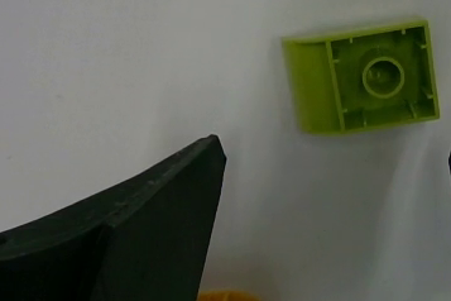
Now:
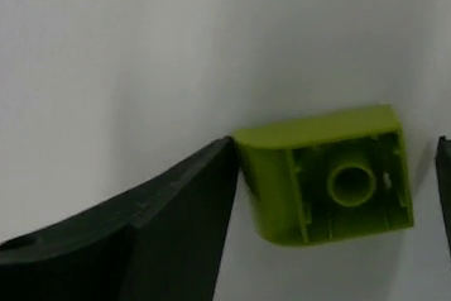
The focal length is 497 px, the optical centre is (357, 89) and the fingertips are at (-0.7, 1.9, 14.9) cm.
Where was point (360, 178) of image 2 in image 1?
[391, 73]
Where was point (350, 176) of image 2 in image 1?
[382, 70]
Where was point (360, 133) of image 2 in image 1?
[391, 27]
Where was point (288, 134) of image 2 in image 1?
[328, 32]
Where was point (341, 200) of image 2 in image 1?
[374, 92]
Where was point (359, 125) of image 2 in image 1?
[391, 23]
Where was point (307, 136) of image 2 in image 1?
[346, 32]
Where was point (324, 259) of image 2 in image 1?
[357, 159]
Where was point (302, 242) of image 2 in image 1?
[339, 129]
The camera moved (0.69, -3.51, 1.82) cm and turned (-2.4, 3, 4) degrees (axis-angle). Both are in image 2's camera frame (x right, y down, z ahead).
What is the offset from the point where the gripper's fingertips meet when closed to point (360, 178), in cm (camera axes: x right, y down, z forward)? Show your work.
In image 1: (391, 73)
Lens distortion: small
Corrected for the turn = (391, 73) rotated by (2.4, -3, -4) degrees = (363, 51)
Parallax in y = 51 − 178 = -127 px
Pixels from centre = 51 − 89 = -38 px
Depth = (focal length × move down − pixels from centre × move ahead) / parallax = (497 × (-3.51) − (-38) × 1.82) / (-127) = (-1744.47 − (-69.16)) / (-127) = -1675.31 / (-127) = 13.2 cm
Right of the camera = (x − centre x) × depth / focal length = (360 − 357) × 13.2 / 497 = 0.1 cm
Down from the camera = (y − centre y) × depth / focal length = (178 − 89) × 13.2 / 497 = 2.4 cm
From the fingertips = (right, down, depth) − fingertips = (0.1, 2.4, 13.2) − (-0.7, 1.9, 14.9) = (0.8, 0.5, -1.7) cm
Is that point where the fingertips would close? maybe
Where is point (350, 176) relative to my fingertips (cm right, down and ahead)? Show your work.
In image 1: (382, 70)
Lens distortion: small
Corrected for the turn = (382, 70) rotated by (2.4, -3, -4) degrees = (354, 48)
Parallax in y = 48 − 176 = -128 px
Pixels from centre = 48 − 89 = -41 px
Depth = (focal length × move down − pixels from centre × move ahead) / parallax = (497 × (-3.51) − (-41) × 1.82) / (-128) = (-1744.47 − (-74.62)) / (-128) = -1669.85 / (-128) = 13.0 cm
Right of the camera = (x − centre x) × depth / focal length = (350 − 357) × 13.0 / 497 = -0.2 cm
Down from the camera = (y − centre y) × depth / focal length = (176 − 89) × 13.0 / 497 = 2.3 cm
From the fingertips = (right, down, depth) − fingertips = (-0.2, 2.3, 13.0) − (-0.7, 1.9, 14.9) = (0.5, 0.4, -1.9) cm
Is that point where the fingertips would close? maybe
